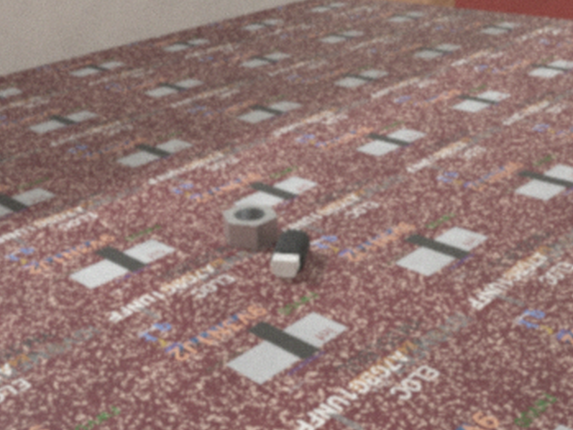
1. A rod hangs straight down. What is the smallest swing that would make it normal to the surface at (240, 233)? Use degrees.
89
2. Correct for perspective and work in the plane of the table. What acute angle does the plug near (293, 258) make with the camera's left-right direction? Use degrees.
80
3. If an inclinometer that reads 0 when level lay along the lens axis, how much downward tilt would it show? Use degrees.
25
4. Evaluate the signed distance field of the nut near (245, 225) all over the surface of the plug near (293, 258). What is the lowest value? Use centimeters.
1.3
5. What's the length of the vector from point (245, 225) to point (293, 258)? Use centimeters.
5.9
